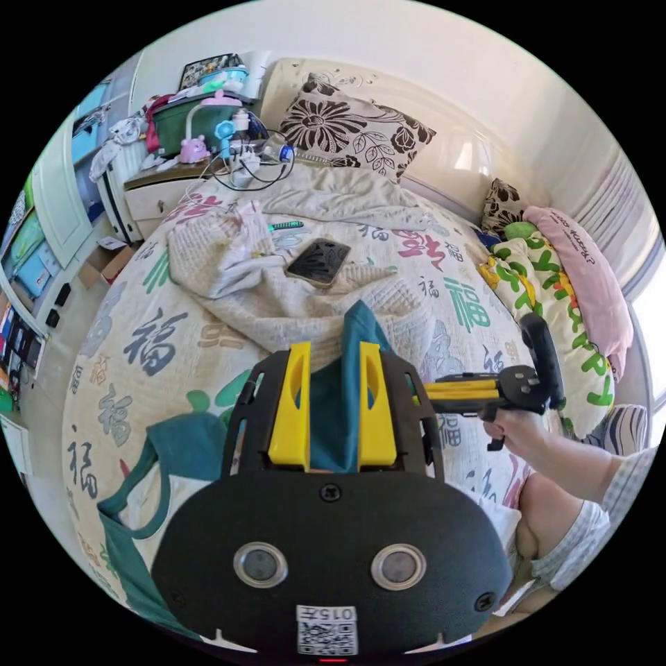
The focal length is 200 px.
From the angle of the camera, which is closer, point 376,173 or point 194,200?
point 194,200

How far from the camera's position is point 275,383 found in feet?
0.289

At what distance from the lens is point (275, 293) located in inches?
10.10

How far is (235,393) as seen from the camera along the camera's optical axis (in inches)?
9.02

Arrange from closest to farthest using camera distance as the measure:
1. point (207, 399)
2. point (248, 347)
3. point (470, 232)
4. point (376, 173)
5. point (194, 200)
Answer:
point (207, 399)
point (248, 347)
point (194, 200)
point (376, 173)
point (470, 232)

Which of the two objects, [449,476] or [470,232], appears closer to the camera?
[449,476]

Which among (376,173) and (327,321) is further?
(376,173)

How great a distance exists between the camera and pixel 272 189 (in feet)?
1.451

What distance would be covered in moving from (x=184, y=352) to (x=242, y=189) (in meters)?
0.526

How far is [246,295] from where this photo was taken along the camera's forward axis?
0.262 m

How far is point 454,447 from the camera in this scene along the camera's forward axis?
0.850 feet

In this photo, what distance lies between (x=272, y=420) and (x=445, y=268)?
0.592 m

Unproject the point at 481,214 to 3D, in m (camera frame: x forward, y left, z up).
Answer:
(0.904, -0.969, 0.824)

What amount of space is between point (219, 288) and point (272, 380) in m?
0.229

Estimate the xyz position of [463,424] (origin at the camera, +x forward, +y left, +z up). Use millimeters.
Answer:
(282, -227, -151)

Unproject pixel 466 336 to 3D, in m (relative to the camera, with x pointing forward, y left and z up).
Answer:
(0.385, -0.299, 0.008)

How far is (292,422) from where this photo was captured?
0.072 meters

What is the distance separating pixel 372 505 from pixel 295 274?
0.324 metres

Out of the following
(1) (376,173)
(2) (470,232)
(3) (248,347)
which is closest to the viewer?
(3) (248,347)

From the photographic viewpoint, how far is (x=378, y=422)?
0.072 meters

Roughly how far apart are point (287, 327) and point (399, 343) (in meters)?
0.160

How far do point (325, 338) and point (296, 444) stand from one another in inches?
7.45

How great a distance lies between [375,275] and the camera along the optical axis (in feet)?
1.199
